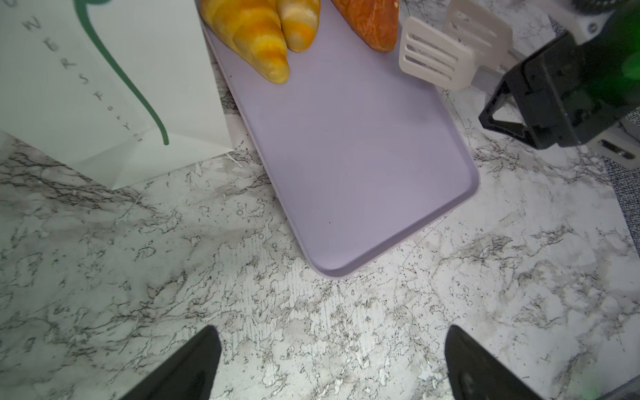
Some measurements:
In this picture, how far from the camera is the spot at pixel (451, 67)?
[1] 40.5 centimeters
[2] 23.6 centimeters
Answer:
[2]
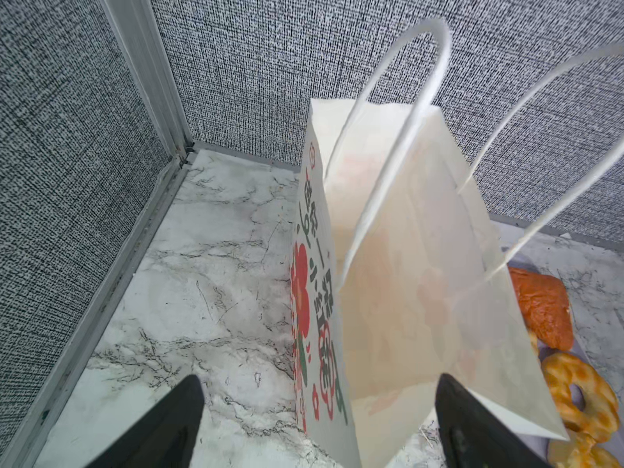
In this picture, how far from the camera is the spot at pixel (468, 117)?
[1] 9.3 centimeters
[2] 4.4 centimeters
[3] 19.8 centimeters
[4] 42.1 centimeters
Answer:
[4]
